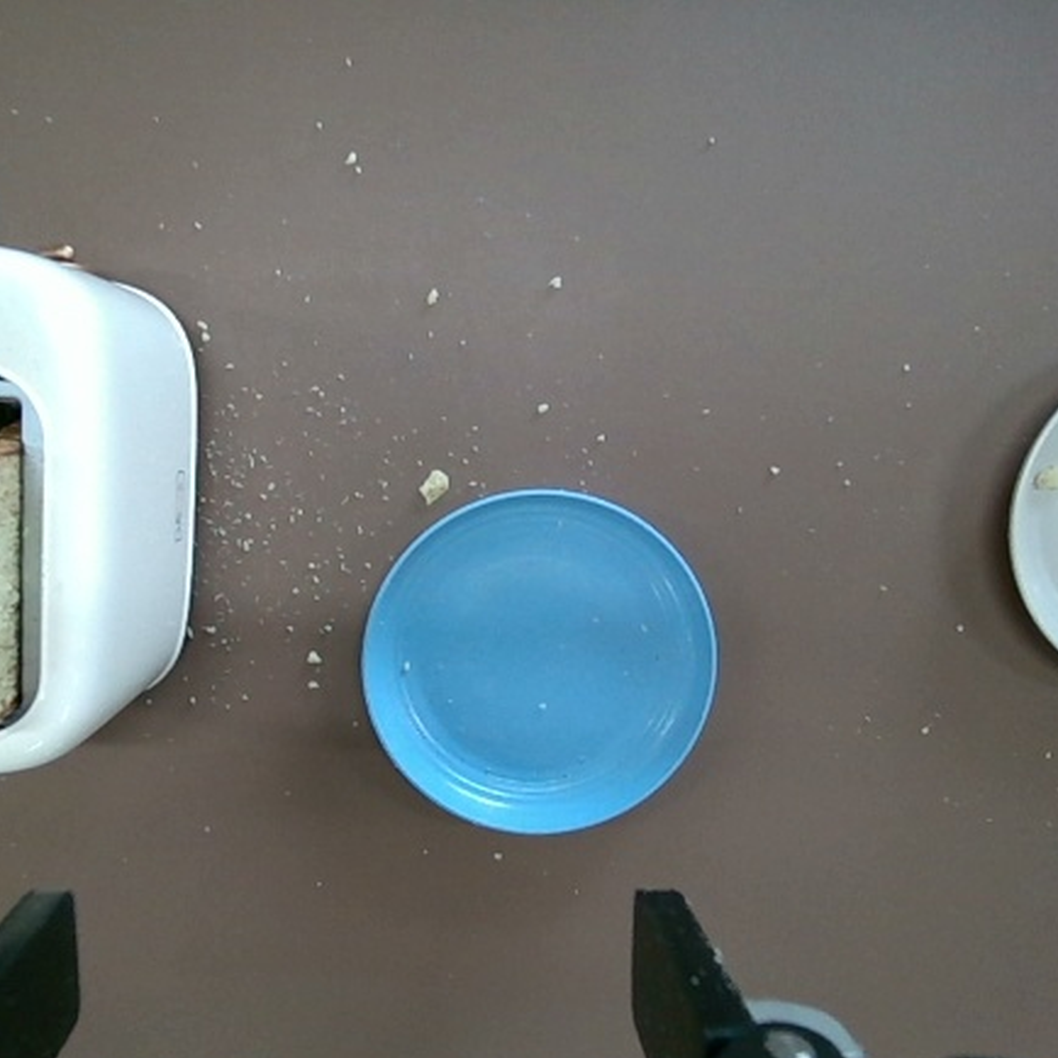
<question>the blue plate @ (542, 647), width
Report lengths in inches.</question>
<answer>The blue plate @ (542, 647): about 7.7 inches.</answer>
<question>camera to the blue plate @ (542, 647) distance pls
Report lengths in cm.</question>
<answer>I'd estimate 54.3 centimetres.</answer>
